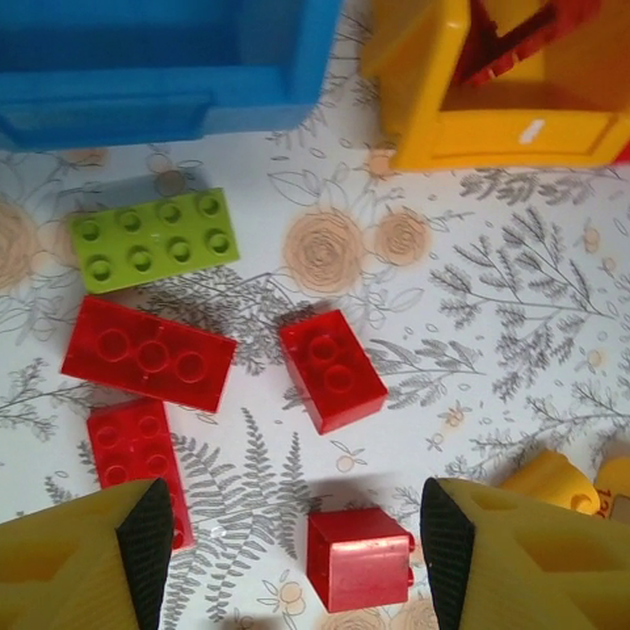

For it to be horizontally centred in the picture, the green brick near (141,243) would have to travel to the right.
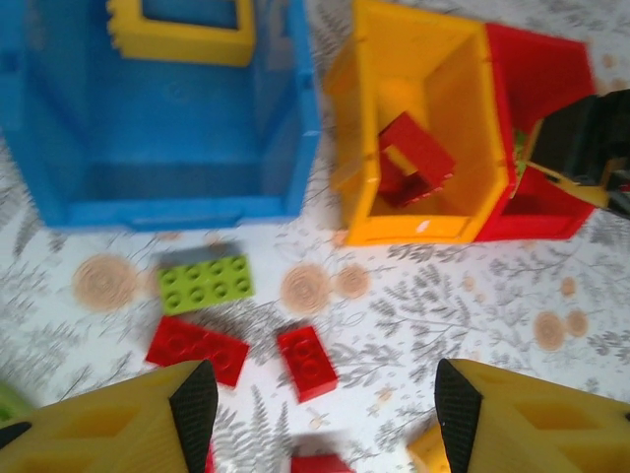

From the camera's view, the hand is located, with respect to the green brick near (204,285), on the right.
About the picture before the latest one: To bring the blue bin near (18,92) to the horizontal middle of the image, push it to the right.
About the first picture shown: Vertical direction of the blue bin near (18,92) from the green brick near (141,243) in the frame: up
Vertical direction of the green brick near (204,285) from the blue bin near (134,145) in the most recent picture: down
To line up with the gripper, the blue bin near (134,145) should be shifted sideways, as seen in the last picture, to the right.
